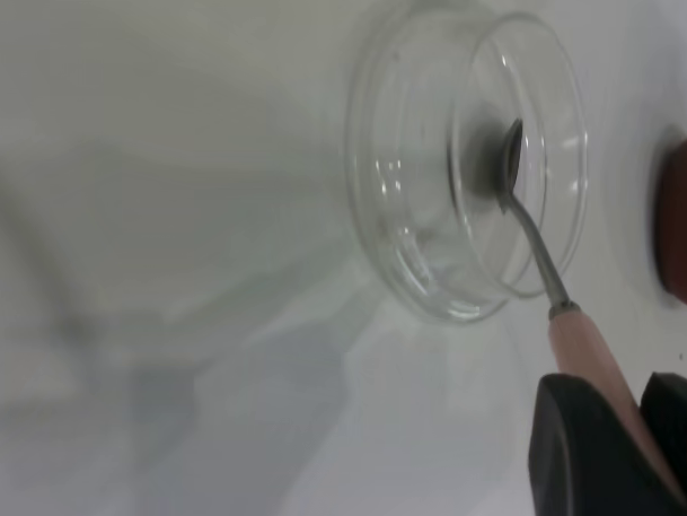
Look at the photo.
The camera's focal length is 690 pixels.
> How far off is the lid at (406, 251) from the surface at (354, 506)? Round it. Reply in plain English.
Looks like 7 centimetres.
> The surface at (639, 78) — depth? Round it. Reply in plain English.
32 centimetres.
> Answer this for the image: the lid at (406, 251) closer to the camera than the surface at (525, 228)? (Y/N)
Y
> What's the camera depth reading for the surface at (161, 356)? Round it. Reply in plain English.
About 14 centimetres from the camera.
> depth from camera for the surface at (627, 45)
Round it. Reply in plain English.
That's 31 centimetres.
